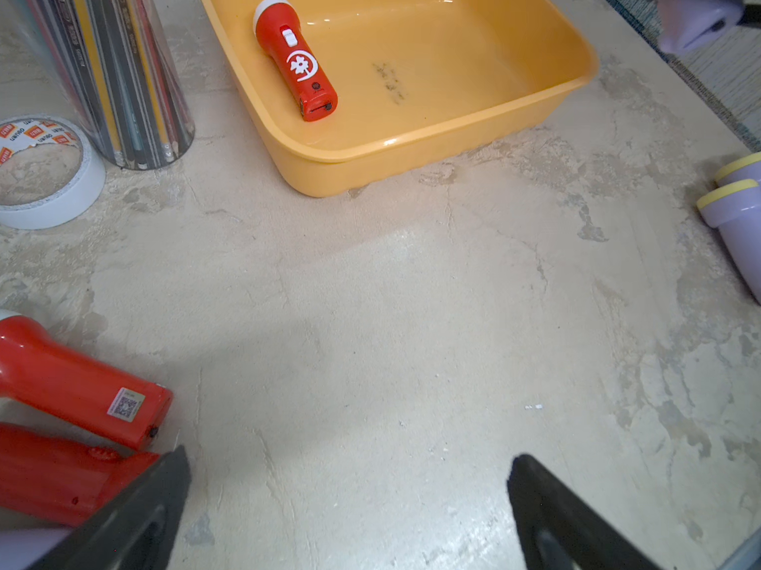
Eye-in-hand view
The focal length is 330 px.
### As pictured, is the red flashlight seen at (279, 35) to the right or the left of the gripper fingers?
left

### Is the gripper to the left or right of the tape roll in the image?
right

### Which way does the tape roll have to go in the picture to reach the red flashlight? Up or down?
up

